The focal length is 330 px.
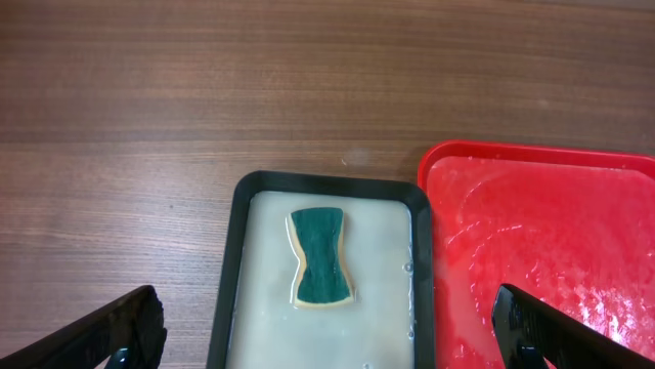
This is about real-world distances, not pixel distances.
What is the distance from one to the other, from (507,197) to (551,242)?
0.063 meters

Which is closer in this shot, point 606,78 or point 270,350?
point 270,350

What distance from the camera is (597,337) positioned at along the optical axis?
0.064 meters

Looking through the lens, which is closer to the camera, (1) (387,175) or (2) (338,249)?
(2) (338,249)

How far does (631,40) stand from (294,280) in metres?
0.549

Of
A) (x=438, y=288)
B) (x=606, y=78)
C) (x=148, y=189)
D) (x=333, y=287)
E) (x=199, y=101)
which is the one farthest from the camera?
(x=606, y=78)

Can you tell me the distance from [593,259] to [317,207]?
292 mm

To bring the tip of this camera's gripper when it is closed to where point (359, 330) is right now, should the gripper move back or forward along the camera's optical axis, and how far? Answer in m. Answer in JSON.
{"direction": "forward", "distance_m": 0.216}

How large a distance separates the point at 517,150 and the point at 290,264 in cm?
27.8

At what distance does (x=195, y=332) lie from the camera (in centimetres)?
30.8

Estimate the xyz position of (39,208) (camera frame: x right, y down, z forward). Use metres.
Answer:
(-0.302, 0.024, 0.344)

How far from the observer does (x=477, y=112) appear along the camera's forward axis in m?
0.402

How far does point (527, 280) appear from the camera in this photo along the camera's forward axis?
33.2cm

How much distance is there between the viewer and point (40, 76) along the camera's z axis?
0.400 metres

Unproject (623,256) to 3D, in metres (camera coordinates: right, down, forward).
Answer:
(0.310, 0.075, 0.344)

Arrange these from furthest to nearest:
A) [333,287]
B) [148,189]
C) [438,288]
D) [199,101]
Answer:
[199,101]
[148,189]
[438,288]
[333,287]

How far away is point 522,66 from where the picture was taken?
1.408ft

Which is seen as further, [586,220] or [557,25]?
[557,25]

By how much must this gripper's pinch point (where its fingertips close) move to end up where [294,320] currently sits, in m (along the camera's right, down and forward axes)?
(-0.031, 0.093, 0.216)

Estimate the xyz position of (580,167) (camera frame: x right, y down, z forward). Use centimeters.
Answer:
(29.0, -2.0, 37.7)

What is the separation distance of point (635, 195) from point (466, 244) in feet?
0.683

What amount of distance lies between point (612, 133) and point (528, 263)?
20.8cm

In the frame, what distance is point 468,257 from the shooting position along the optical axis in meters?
0.338

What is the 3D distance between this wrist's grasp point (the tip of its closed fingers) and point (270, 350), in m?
0.243

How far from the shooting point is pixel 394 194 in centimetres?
34.3

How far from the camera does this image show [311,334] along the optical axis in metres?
0.308

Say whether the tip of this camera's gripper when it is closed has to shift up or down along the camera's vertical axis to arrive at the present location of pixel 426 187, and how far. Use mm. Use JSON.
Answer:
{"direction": "up", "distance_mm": 32}
